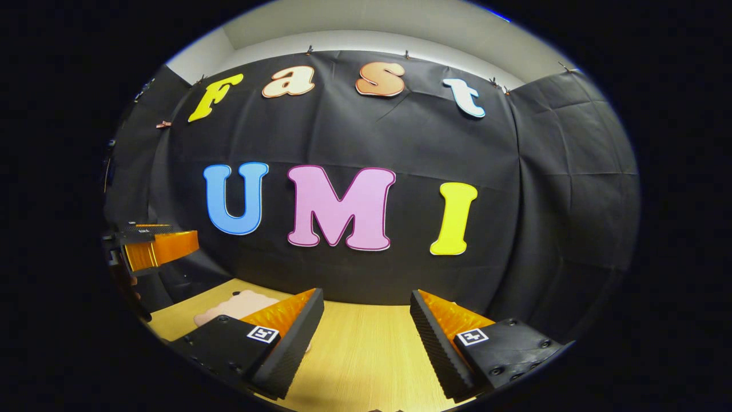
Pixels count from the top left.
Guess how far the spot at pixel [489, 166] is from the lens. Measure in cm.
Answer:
Roughly 60.2 centimetres
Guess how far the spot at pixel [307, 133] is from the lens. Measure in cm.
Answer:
Roughly 57.6 centimetres
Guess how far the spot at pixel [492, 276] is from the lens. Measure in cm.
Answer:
Roughly 64.8 centimetres
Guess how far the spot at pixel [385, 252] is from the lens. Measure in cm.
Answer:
Roughly 62.2 centimetres
